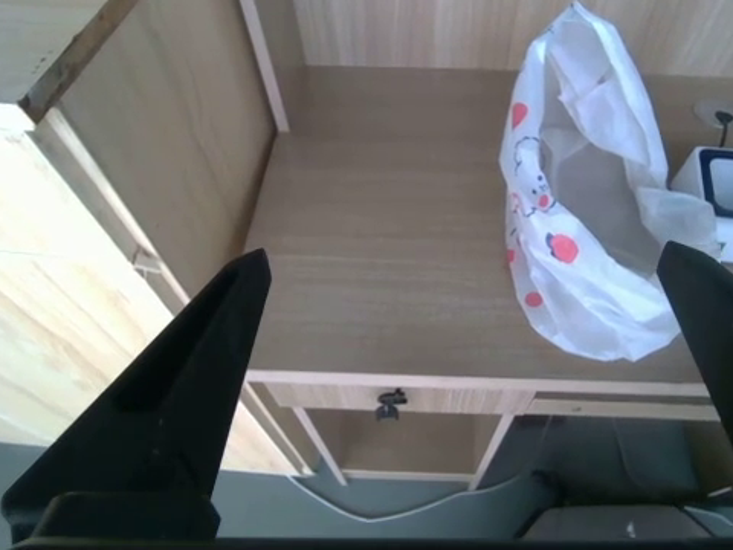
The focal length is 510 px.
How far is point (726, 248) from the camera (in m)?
0.53
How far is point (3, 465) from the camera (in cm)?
110.0
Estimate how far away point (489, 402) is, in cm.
56.2
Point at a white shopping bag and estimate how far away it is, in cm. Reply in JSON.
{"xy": [596, 214], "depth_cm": 57.2}
